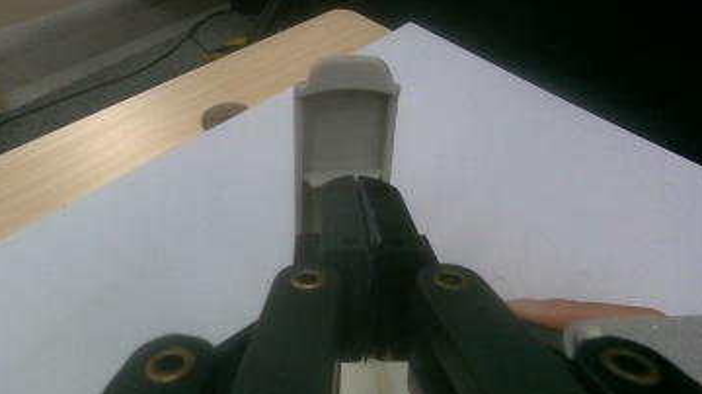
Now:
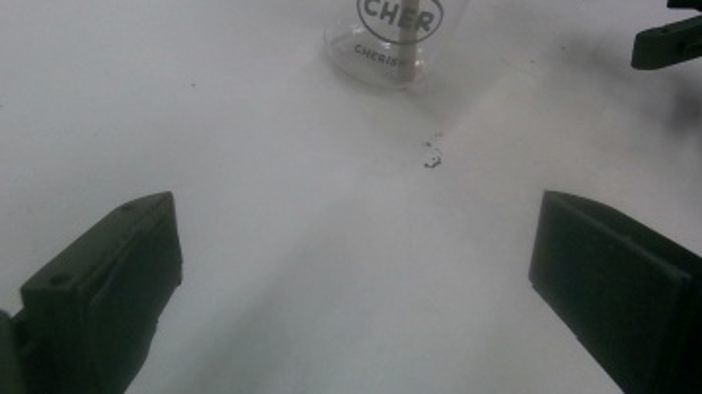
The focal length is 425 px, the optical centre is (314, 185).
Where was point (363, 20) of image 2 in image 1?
out of view
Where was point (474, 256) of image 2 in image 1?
out of view
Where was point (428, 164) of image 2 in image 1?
out of view
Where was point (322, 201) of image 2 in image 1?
out of view
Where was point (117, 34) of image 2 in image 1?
out of view
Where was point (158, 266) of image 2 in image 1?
on the gripper
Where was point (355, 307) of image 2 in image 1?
out of view
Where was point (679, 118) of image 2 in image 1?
out of view
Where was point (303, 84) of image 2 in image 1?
out of view
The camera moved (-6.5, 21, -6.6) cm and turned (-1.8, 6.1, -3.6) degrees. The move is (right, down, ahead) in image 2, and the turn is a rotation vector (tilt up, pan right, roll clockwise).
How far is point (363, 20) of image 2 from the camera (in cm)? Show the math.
Match in image 1: out of view, so can't triangulate
Estimated depth ≈ 21.3 cm
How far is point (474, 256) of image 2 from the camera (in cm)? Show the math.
Match in image 1: out of view, so can't triangulate
Estimated depth ≈ 18.8 cm
